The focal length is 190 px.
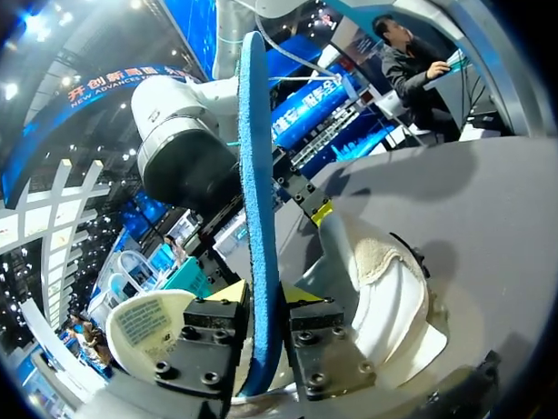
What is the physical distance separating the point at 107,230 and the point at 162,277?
3.536 metres

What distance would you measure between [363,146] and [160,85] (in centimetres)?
232.1

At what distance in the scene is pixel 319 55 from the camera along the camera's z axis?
6.248ft

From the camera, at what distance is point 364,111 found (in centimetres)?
204.8

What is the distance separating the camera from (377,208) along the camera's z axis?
0.283 m

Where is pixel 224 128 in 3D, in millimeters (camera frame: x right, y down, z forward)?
(-86, -130, 282)

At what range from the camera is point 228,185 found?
171 mm

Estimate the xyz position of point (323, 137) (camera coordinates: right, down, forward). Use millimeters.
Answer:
(563, -893, 2238)

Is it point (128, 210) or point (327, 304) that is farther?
point (128, 210)

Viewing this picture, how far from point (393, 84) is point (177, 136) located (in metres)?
1.373

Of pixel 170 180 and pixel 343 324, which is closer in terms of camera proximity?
pixel 343 324

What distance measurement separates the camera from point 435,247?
13.9cm

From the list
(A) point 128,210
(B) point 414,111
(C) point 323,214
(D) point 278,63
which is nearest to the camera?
(C) point 323,214

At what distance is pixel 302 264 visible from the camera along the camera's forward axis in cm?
33.8

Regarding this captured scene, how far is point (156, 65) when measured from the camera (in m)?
2.903

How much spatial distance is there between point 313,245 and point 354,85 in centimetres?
224.7

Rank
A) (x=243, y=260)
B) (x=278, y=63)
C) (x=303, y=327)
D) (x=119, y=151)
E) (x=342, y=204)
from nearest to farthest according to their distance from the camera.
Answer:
(x=303, y=327) → (x=342, y=204) → (x=243, y=260) → (x=278, y=63) → (x=119, y=151)

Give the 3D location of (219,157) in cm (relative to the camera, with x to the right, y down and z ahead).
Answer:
(-4.7, -4.2, 14.5)

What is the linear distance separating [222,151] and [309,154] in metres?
2.258

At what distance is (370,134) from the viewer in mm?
2066

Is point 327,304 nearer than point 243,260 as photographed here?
Yes

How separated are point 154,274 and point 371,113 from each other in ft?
20.526

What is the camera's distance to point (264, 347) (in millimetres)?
71
